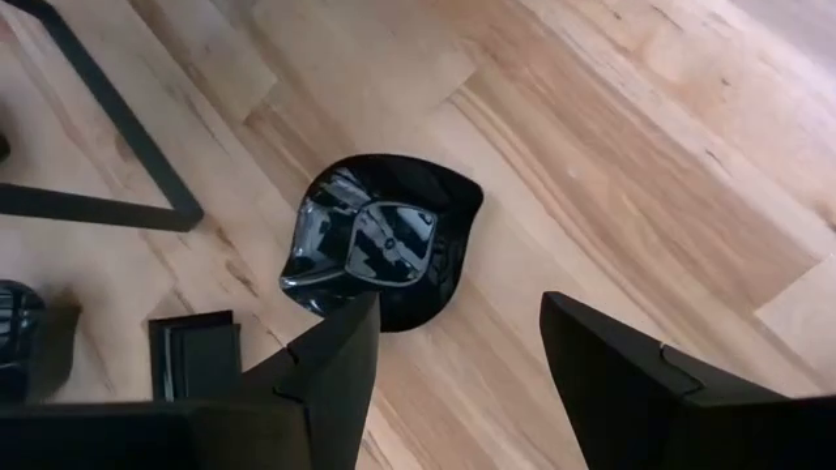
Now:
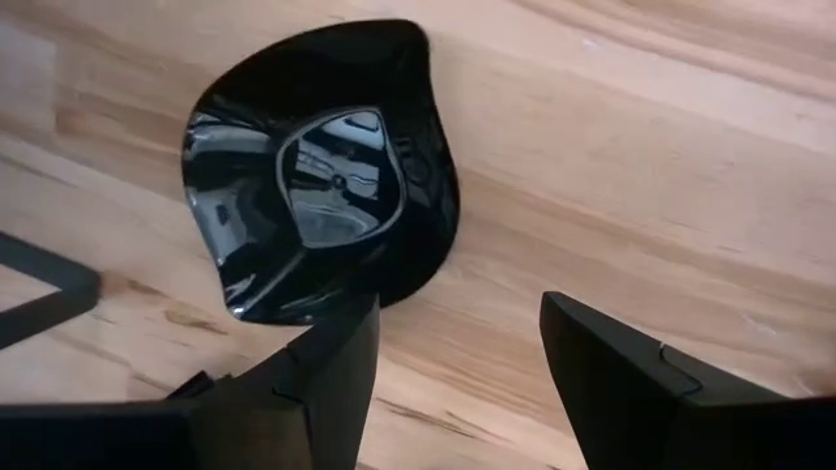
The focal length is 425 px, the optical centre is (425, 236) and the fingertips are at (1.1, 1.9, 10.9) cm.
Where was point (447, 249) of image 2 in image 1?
[430, 316]
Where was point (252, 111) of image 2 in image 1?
[372, 185]
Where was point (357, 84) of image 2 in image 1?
[435, 200]
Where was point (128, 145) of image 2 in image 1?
[280, 154]
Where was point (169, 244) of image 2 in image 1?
[262, 222]
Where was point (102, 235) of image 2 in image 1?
[222, 193]
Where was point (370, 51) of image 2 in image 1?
[449, 187]
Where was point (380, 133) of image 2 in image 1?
[430, 231]
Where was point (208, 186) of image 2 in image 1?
[326, 207]
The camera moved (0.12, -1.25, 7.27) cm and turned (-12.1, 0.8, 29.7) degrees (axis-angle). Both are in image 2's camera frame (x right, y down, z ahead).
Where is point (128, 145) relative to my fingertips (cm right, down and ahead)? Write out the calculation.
Match in image 1: (280, 154)
Lens distortion: small
Corrected for the turn = (280, 154) rotated by (12.1, -0.8, -29.7) degrees = (221, 150)
Shift in x = 221 - 128 = 93 px
Pixels from centre = 221 - 425 = -204 px
Depth = (focal length × move right - pixels from centre × move ahead) / shift = (425 × 0.12 - (-204) × 7.27) / 93 = (51 - (-1483.08)) / 93 = 1534.08 / 93 = 16.5 cm
Right of the camera ≈ -11.7 cm
Down from the camera ≈ -3.6 cm
From the fingertips = (right, down, depth) - fingertips = (-11.7, -3.6, 16.5) - (1.1, 1.9, 10.9) = (-12.8, -5.5, 5.6) cm
If I closed now, would that point be between the fingertips? no
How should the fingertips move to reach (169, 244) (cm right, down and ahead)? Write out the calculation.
Match in image 1: (262, 222)
Lens distortion: small
Corrected for the turn = (262, 222) rotated by (12.1, -0.8, -29.7) degrees = (246, 221)
Shift in x = 246 - 169 = 77 px
Pixels from centre = 246 - 425 = -179 px
Depth = (focal length × move right - pixels from centre × move ahead) / shift = (425 × 0.12 - (-179) × 7.27) / 77 = (51 - (-1301.33)) / 77 = 1352.33 / 77 = 17.6 cm
Right of the camera ≈ -10.8 cm
Down from the camera ≈ 0.4 cm
From the fingertips = (right, down, depth) - fingertips = (-10.8, 0.4, 17.6) - (1.1, 1.9, 10.9) = (-11.9, -1.5, 6.7) cm
If I closed now, would that point be between the fingertips? no
